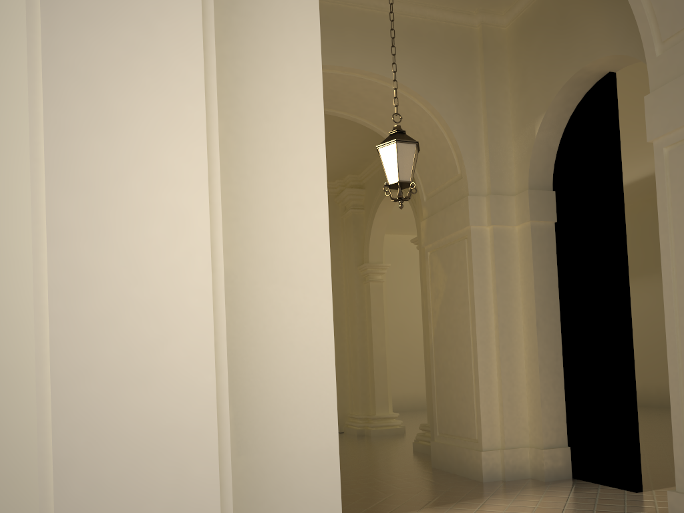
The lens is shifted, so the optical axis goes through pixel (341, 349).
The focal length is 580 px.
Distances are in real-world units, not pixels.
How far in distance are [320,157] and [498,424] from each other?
6.25 meters

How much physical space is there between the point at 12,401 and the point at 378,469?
6.70 m

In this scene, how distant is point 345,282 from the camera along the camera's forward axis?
50.8ft

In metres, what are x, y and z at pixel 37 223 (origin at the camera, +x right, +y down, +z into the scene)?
(-1.05, -0.44, 2.02)

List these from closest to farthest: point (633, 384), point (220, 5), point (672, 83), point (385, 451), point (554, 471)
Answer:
point (220, 5) < point (672, 83) < point (633, 384) < point (554, 471) < point (385, 451)

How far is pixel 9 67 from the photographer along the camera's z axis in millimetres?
3610

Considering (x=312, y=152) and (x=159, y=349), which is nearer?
(x=159, y=349)

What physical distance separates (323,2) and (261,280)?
658 centimetres

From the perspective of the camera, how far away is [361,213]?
1500 cm

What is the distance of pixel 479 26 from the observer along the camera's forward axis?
8372 mm

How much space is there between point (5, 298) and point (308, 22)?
2377 mm

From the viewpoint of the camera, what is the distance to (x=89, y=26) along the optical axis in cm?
207

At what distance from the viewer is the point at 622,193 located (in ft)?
23.5

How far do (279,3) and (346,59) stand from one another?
18.0ft

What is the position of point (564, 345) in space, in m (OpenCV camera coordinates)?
(3.08, -0.06, 8.11)

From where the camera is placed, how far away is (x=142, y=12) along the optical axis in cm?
214

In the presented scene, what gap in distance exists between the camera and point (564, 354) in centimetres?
811

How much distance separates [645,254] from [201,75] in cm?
1989

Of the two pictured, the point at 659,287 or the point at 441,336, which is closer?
the point at 441,336

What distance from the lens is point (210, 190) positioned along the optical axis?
222 centimetres

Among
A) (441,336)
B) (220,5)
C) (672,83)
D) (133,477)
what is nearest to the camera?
(133,477)

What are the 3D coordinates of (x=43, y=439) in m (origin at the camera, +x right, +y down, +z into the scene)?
(-1.02, 0.31, 1.99)

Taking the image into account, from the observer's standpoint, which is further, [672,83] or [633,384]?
[633,384]
